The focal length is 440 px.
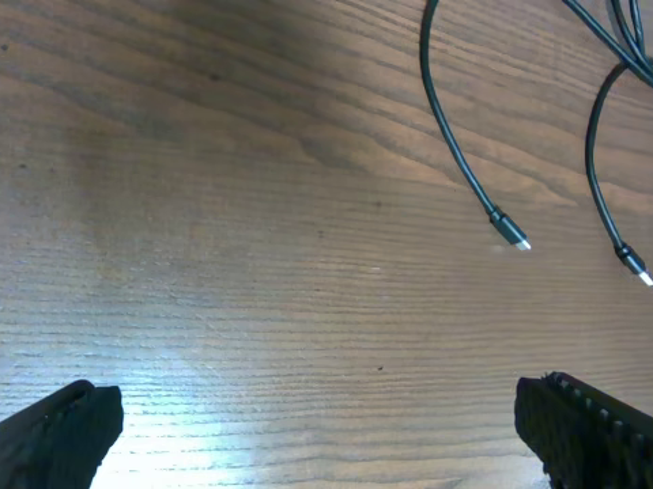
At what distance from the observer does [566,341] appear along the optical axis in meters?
0.311

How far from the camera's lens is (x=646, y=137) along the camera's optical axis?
13.51 inches

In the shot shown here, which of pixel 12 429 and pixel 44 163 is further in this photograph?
pixel 44 163

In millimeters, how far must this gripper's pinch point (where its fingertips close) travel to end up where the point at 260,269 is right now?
130

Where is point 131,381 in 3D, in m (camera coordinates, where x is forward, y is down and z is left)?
(0.196, 0.062, 0.088)

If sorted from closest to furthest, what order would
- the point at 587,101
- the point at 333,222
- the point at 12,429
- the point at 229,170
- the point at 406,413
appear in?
the point at 12,429 < the point at 229,170 < the point at 333,222 < the point at 406,413 < the point at 587,101

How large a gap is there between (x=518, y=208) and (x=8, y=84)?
0.282 metres

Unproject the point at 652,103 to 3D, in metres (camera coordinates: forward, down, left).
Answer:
(0.346, -0.110, -0.254)

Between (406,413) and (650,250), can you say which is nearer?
(406,413)

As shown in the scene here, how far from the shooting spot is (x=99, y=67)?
0.188 metres

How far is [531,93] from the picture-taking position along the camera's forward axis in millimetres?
293

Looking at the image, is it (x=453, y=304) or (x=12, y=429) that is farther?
(x=453, y=304)

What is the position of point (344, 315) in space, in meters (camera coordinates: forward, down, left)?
(0.240, 0.039, -0.010)

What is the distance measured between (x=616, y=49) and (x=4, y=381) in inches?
16.68

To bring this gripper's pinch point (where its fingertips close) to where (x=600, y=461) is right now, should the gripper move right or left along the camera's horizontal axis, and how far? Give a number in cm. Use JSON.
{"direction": "right", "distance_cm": 4.8}

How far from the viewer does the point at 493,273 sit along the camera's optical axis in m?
0.282

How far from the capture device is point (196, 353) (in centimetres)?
20.7

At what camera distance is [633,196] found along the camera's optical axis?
0.338m

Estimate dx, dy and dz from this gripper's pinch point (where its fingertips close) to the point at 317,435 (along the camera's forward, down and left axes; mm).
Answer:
(139, 68, 2)

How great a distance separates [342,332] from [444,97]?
0.494 ft

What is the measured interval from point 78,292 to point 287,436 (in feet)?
0.406

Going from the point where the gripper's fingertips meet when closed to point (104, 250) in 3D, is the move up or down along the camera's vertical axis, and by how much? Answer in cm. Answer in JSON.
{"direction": "up", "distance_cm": 3.1}

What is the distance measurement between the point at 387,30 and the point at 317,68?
50mm

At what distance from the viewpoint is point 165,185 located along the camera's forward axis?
0.658 ft

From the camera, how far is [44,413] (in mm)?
73

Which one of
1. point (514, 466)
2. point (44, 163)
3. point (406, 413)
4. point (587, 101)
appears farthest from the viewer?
point (587, 101)

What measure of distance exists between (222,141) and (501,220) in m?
0.175
